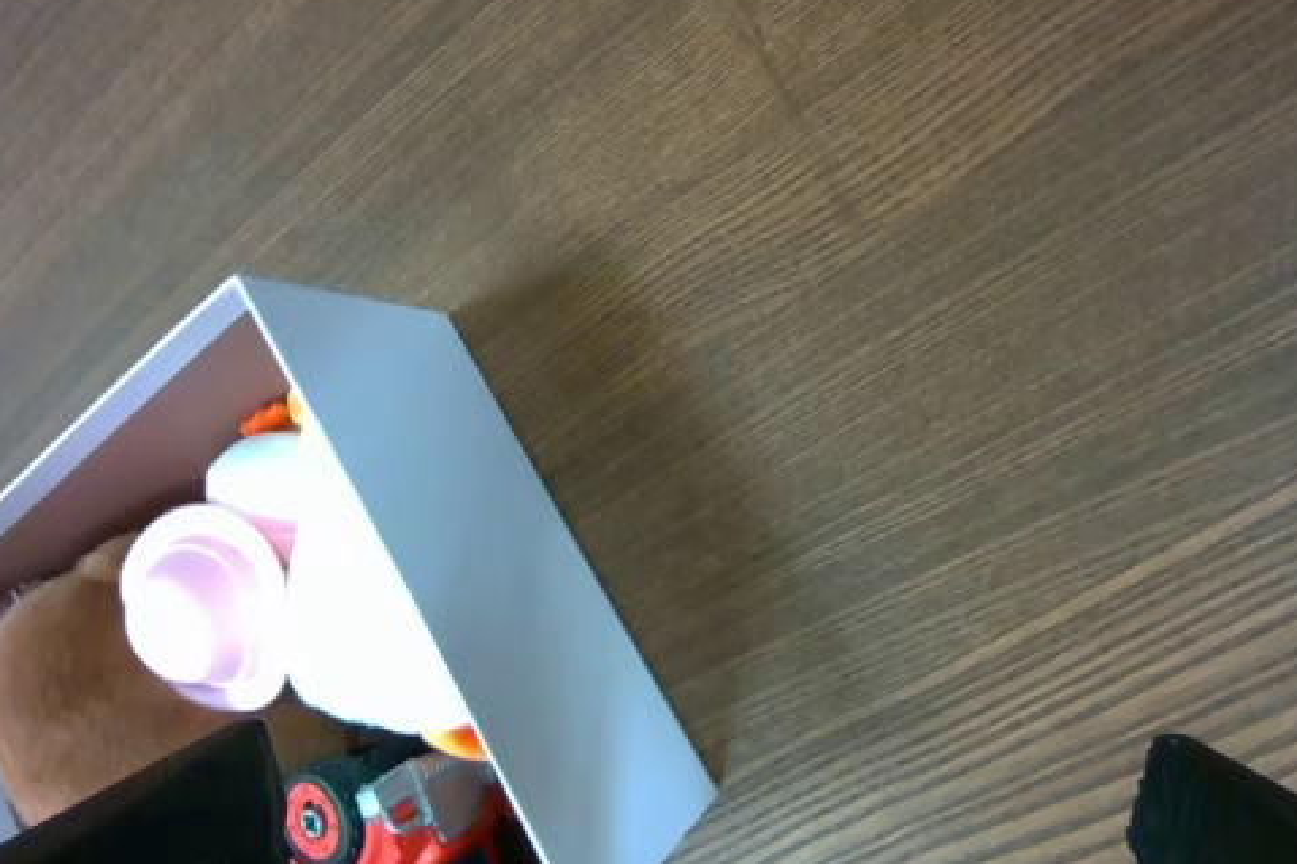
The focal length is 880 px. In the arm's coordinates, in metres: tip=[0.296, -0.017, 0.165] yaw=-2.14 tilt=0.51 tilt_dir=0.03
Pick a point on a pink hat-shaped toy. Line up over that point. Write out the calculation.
Pink hat-shaped toy: at (204, 578)
Going straight down, the gripper lands at: (903, 551)
Offset right in the picture ≈ -0.203 m
Offset up in the picture ≈ -0.009 m
Picture right, in the arm's axes = (cos(yaw), sin(yaw)) = (cos(-2.14), sin(-2.14)) = (-0.539, -0.842)
Picture up, in the arm's axes = (-sin(yaw), cos(yaw)) = (0.842, -0.539)
Move = offset right × picture right + offset up × picture up = -0.203 × (-0.539, -0.842) + (-0.009) × (0.842, -0.539) = (0.102, 0.176) m
New position = tip + move = (0.296, -0.017) + (0.102, 0.176) = (0.398, 0.159) m
Length of the move = √(0.102² + 0.176²) = 0.203 m
Lined up already (within 0.02 m)? 0.203 ≥ 0.02, so no
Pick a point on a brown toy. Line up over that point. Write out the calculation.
Brown toy: at (77, 713)
Going straight down, the gripper lands at: (903, 551)
Offset right in the picture ≈ -0.239 m
Offset up in the picture ≈ -0.051 m
Picture right, in the arm's axes = (cos(yaw), sin(yaw)) = (cos(-2.14), sin(-2.14)) = (-0.539, -0.842)
Picture up, in the arm's axes = (-sin(yaw), cos(yaw)) = (0.842, -0.539)
Move = offset right × picture right + offset up × picture up = -0.239 × (-0.539, -0.842) + (-0.051) × (0.842, -0.539) = (0.086, 0.229) m
New position = tip + move = (0.296, -0.017) + (0.086, 0.229) = (0.382, 0.212) m
Length of the move = √(0.086² + 0.229²) = 0.245 m
Lined up already (within 0.02 m)? 0.245 ≥ 0.02, so no
